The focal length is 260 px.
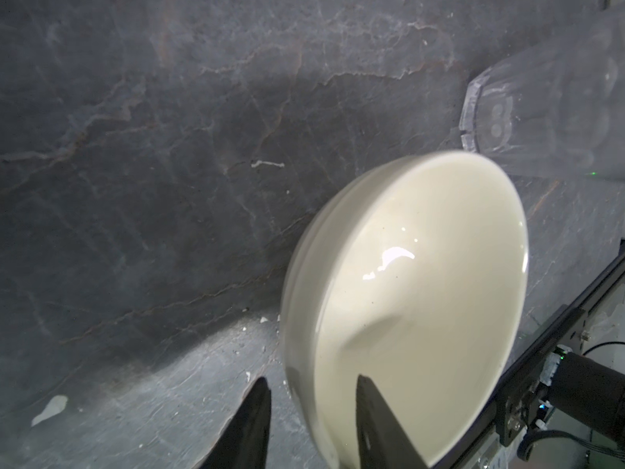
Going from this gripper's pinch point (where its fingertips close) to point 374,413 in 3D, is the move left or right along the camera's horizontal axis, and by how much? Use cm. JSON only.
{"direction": "right", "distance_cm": 1.7}

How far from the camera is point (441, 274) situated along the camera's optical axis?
0.452 ft

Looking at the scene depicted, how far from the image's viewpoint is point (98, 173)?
9.0cm

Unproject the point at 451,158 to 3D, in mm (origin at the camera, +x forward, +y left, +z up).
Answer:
(84, -45, 23)

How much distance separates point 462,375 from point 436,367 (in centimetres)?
1.2

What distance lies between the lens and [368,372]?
0.441 ft

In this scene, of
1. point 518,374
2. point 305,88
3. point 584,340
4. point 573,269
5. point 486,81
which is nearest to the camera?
point 305,88

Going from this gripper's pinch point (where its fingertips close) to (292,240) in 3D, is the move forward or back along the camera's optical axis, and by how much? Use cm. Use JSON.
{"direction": "forward", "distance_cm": 3.6}

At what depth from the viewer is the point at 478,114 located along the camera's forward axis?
17.4 centimetres

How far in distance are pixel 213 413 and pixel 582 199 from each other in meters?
0.419

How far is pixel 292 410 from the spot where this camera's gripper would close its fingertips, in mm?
66

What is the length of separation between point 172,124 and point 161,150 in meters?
0.010

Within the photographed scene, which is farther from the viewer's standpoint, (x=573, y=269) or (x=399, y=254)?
(x=573, y=269)

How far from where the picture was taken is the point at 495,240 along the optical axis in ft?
0.383

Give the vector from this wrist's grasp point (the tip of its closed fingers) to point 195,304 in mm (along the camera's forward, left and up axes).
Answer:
(18, 50, 25)

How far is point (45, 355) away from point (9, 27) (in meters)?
0.095

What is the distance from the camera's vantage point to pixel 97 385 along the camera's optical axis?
9.9cm

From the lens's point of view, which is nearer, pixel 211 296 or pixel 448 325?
pixel 211 296

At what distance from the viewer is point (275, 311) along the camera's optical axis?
130mm

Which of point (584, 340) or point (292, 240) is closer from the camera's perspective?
point (292, 240)

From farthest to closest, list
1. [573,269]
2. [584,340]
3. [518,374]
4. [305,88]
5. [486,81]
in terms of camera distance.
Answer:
[584,340] > [573,269] > [518,374] > [486,81] > [305,88]

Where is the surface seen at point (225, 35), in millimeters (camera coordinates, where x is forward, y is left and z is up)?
(102, 33, 71)

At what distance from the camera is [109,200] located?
0.303 feet

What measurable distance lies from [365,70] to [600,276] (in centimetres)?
48.1

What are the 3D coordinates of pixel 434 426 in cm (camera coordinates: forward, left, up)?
(11.4, -5.4, -7.9)

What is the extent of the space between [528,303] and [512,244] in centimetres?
22.5

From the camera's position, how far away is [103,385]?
0.327 ft
